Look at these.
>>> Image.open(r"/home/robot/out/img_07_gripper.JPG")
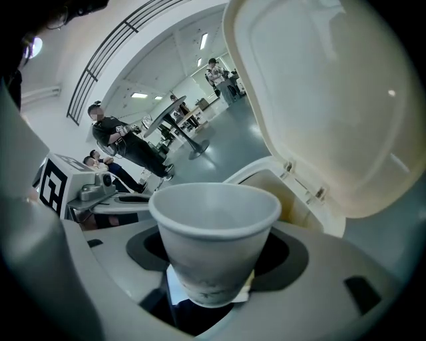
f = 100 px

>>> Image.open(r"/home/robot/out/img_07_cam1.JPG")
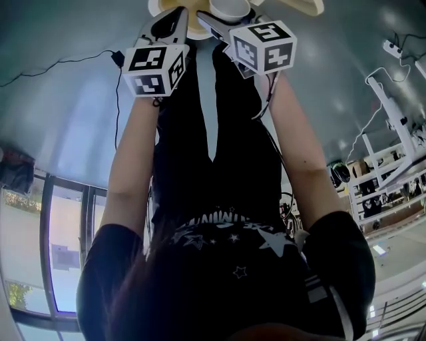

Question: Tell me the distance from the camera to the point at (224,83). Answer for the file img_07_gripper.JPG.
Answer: 2.30 m

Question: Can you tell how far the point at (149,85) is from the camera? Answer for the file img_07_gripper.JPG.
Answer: 3.09 m

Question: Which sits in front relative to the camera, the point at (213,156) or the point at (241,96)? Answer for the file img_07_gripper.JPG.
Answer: the point at (213,156)

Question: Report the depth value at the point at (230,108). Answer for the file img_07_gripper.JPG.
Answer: 2.07 m

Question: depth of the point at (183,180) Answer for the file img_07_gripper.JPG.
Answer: 1.30 m

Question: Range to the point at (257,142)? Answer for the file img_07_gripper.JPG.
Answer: 0.85 m

